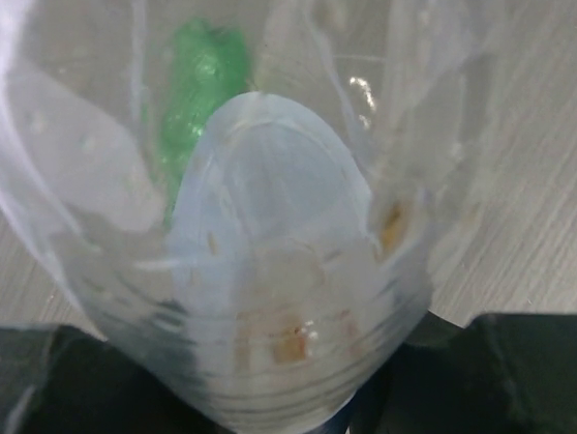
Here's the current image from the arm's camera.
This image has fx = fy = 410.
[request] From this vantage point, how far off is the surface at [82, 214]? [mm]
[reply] 270 millimeters from the camera.
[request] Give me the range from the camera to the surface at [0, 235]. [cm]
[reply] It's 45.4 centimeters away.
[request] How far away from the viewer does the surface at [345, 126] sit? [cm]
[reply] Roughly 29.2 centimeters from the viewpoint.
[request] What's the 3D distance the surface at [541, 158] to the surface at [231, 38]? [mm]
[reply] I get 227 millimeters.
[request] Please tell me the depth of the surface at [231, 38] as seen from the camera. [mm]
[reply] About 300 millimeters.
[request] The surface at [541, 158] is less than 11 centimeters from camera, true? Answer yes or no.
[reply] No
